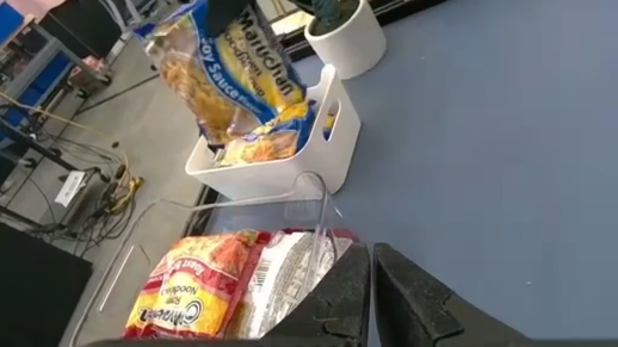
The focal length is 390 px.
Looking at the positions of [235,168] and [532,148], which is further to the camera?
[235,168]

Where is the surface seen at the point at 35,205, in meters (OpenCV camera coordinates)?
(-2.340, 0.281, 3.436)

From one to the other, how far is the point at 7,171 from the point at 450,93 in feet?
15.20

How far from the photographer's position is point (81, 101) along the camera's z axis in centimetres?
502.3

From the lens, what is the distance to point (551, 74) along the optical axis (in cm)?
36.5

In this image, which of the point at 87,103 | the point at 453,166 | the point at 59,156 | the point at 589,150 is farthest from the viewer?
the point at 87,103

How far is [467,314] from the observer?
6.3cm

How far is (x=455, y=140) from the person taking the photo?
385 millimetres

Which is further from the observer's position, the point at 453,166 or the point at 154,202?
the point at 154,202

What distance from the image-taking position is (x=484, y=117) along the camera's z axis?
1.248 ft

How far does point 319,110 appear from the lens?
0.41 meters

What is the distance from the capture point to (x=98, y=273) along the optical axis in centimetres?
240.8

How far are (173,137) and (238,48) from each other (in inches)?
111.45

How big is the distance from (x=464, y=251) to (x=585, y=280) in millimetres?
87

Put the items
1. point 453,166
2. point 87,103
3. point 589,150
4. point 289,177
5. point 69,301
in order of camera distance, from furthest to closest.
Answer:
point 87,103
point 69,301
point 289,177
point 453,166
point 589,150

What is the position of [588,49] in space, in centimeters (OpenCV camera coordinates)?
(27.0, -12.0, 35.8)

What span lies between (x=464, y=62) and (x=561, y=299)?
0.956 ft

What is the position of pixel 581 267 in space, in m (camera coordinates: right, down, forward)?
(0.191, 0.066, 0.253)

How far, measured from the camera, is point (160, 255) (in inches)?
17.17

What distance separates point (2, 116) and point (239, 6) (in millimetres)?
3741

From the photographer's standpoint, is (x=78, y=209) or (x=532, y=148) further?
(x=78, y=209)

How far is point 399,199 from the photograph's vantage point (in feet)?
1.25

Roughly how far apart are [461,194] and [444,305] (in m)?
0.30
